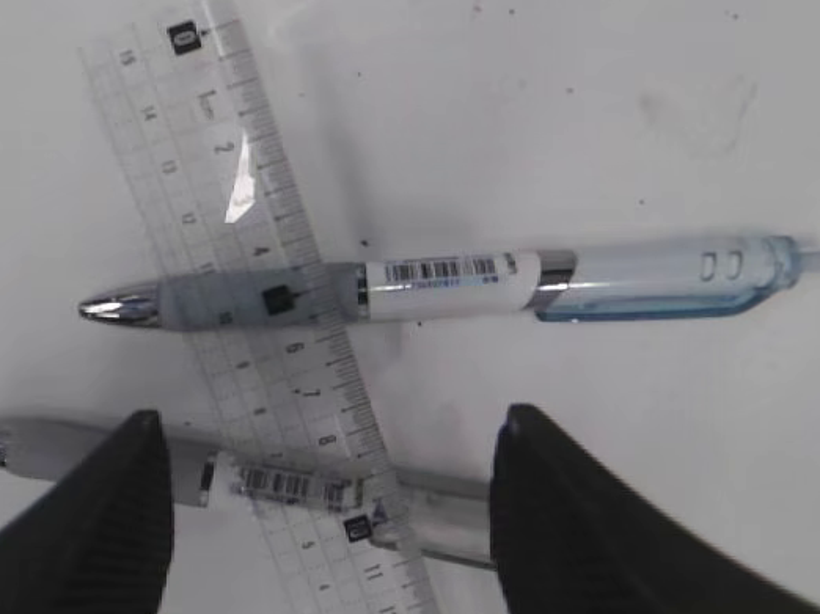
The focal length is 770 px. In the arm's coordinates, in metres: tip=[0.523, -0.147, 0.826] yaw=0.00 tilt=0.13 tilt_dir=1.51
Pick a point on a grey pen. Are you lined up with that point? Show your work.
Grey pen: pixel (35, 448)
Where the gripper would land: (324, 352)
Error right in the picture: about -0.058 m
Error up in the picture: about -0.020 m
Picture right, in the arm's axes = (cos(yaw), sin(yaw)) = (cos(0.00), sin(0.00)) = (1.000, 0.000)
Picture up, in the arm's axes = (-sin(yaw), cos(yaw)) = (0.000, 1.000)
Move = error right * picture right + error up * picture up = -0.058 * (1.000, 0.000) + (-0.020) * (0.000, 1.000) = (-0.058, -0.020) m
Target = tip + move = (0.523, -0.147) + (-0.058, -0.020) = (0.465, -0.167) m
Distance to move = sqrt((-0.058)^2 + (-0.020)^2) = 0.061 m
Lined up (within 0.02 m)? 0.061 >= 0.02, so no
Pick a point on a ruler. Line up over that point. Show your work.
Ruler: pixel (178, 87)
Where the gripper would land: (324, 352)
Error right in the picture: about -0.027 m
Error up in the picture: about 0.050 m
Picture right, in the arm's axes = (cos(yaw), sin(yaw)) = (cos(0.00), sin(0.00)) = (1.000, 0.000)
Picture up, in the arm's axes = (-sin(yaw), cos(yaw)) = (0.000, 1.000)
Move = error right * picture right + error up * picture up = -0.027 * (1.000, 0.000) + 0.050 * (0.000, 1.000) = (-0.027, 0.050) m
Target = tip + move = (0.523, -0.147) + (-0.027, 0.050) = (0.496, -0.097) m
Distance to move = sqrt((-0.027)^2 + 0.050^2) = 0.057 m
Lined up already (within 0.02 m)? 0.057 >= 0.02, so no
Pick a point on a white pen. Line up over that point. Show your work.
White pen: pixel (676, 278)
Where the gripper would land: (324, 352)
Error right in the picture: about 0.068 m
Error up in the picture: about 0.014 m
Picture right, in the arm's axes = (cos(yaw), sin(yaw)) = (cos(0.00), sin(0.00)) = (1.000, 0.000)
Picture up, in the arm's axes = (-sin(yaw), cos(yaw)) = (0.000, 1.000)
Move = error right * picture right + error up * picture up = 0.068 * (1.000, 0.000) + 0.014 * (0.000, 1.000) = (0.068, 0.014) m
Target = tip + move = (0.523, -0.147) + (0.068, 0.014) = (0.591, -0.133) m
Distance to move = sqrt(0.068^2 + 0.014^2) = 0.069 m
Lined up already (within 0.02 m)? 0.069 >= 0.02, so no
